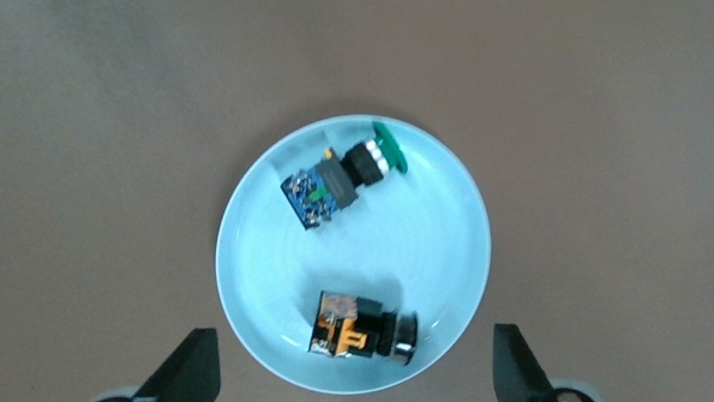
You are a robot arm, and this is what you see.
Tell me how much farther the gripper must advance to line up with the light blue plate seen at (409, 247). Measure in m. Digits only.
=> 0.171
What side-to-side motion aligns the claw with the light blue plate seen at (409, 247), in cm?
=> right 2.6
